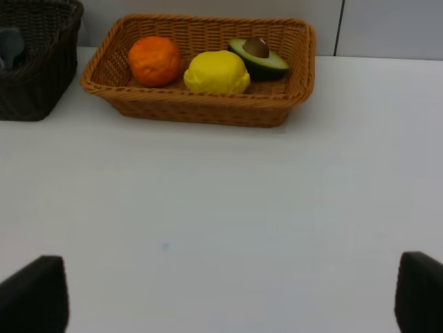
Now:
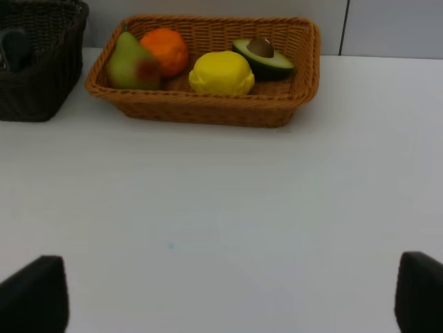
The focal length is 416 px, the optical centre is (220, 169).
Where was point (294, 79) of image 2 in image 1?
[289, 79]
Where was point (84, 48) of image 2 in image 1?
[78, 48]
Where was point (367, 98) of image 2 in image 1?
[362, 98]
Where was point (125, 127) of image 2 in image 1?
[120, 126]
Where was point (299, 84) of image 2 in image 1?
[294, 84]
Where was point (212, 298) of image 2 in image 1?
[206, 297]
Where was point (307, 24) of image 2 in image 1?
[303, 26]
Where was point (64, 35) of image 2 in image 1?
[58, 33]
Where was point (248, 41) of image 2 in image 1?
[243, 41]
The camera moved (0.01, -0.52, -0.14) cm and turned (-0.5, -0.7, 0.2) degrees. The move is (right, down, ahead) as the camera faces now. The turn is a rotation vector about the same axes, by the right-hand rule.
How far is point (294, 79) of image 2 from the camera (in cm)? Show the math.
Match in image 1: (289, 79)
Lens distortion: small
Corrected for the turn = (289, 79) rotated by (0.5, 0.7, -0.2) degrees = (294, 75)
Disparity in y = 75 − 79 = -4 px, too small to triangulate
Depth ≈ 59.1 cm
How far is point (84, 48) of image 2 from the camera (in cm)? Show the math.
Match in image 1: (78, 48)
Lens distortion: small
Corrected for the turn = (78, 48) rotated by (0.5, 0.7, -0.2) degrees = (83, 45)
Disparity in y = 45 − 48 = -3 px, too small to triangulate
Depth ≈ 71.1 cm
